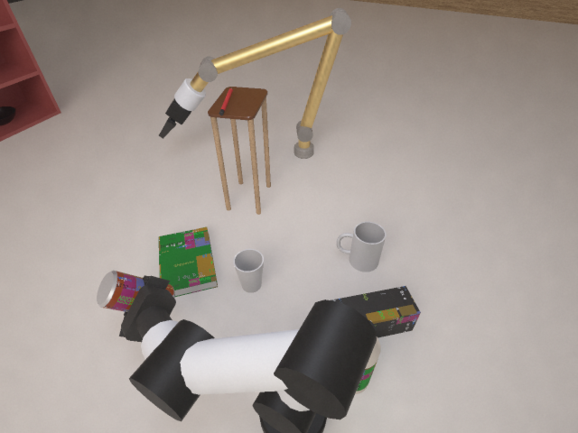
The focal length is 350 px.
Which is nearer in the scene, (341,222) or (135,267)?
(135,267)

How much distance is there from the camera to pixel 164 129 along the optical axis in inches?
42.63

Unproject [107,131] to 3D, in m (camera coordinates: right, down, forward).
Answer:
(-0.702, -0.329, 1.346)

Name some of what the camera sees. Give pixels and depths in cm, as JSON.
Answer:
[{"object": "mug", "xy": [363, 251], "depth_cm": 79.8}, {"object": "book", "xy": [187, 261], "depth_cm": 84.0}, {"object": "cup", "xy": [249, 263], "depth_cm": 80.6}]

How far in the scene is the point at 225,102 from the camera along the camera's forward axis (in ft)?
2.67

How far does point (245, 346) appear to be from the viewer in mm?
431

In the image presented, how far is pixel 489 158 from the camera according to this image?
3.930 ft

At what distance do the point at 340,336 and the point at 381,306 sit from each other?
334 millimetres

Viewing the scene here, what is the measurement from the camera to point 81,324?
0.75m

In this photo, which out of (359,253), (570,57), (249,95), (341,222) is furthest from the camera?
(570,57)

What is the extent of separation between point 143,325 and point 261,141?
872mm

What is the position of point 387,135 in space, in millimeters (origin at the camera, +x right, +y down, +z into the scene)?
(372, -304, 1311)

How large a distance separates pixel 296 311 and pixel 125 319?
34.4cm

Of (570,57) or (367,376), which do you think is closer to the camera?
(367,376)

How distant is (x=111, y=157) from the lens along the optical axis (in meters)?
1.21

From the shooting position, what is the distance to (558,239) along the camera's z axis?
0.92 metres

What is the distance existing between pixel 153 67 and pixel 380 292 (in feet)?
5.63

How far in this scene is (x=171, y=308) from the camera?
0.61m
